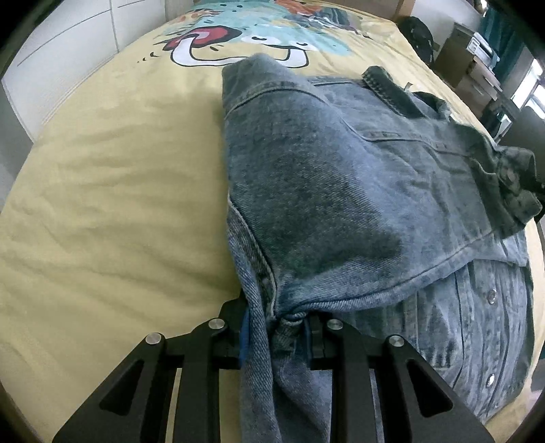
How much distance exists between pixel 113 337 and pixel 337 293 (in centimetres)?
14.3

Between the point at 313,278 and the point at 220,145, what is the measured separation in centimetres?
12.7

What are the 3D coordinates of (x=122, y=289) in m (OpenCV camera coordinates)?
(-0.100, 0.040, 0.107)

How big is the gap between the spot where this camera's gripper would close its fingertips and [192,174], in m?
0.098

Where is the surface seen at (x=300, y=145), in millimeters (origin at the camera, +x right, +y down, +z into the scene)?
(15, -48, 111)

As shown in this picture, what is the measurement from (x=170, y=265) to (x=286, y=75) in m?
0.158

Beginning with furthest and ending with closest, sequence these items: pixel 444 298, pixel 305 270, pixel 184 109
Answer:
1. pixel 184 109
2. pixel 444 298
3. pixel 305 270

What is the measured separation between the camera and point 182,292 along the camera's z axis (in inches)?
4.47

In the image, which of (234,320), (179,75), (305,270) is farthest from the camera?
(179,75)

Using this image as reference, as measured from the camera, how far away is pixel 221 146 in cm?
15.9

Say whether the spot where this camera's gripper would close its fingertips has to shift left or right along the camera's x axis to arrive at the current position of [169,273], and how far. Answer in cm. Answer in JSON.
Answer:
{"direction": "left", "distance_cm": 6.5}

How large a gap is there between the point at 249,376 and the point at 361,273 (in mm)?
78

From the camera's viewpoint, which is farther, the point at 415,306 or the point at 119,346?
the point at 415,306

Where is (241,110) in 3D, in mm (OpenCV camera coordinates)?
(-23, -84, 130)

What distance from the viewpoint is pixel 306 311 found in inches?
3.69

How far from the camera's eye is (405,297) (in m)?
0.107

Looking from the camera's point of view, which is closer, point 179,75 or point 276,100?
point 276,100

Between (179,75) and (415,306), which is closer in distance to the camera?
(415,306)

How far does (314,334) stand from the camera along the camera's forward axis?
77 mm

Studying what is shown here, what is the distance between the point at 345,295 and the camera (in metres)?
0.098

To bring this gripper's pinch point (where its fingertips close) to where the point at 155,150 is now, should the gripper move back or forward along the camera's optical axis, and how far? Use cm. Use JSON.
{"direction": "forward", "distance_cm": 2.2}

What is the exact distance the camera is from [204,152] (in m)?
0.155

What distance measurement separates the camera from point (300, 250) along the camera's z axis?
10.5cm

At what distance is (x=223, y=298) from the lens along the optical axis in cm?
11.5

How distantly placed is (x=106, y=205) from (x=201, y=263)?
99 mm

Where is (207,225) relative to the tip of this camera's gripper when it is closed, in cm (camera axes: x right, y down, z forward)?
(-4.3, -3.7, 0.1)

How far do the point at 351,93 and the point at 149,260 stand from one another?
0.911ft
